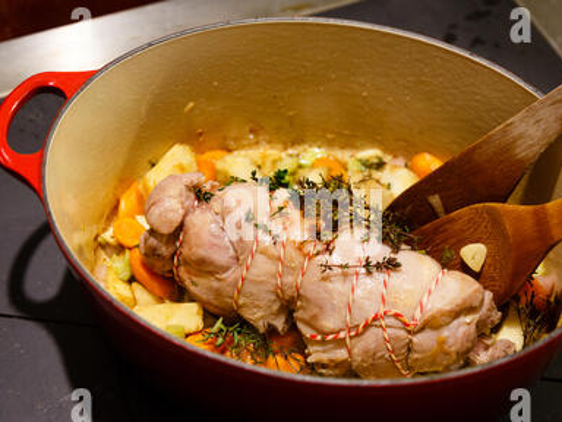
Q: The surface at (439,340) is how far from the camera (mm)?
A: 476 mm.
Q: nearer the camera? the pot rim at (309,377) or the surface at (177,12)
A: The pot rim at (309,377).
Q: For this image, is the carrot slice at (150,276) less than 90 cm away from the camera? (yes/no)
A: Yes.
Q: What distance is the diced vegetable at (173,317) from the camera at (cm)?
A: 52 cm.
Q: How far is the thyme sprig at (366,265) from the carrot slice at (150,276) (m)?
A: 0.13 m.
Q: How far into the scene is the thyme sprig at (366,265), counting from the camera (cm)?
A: 48 cm.
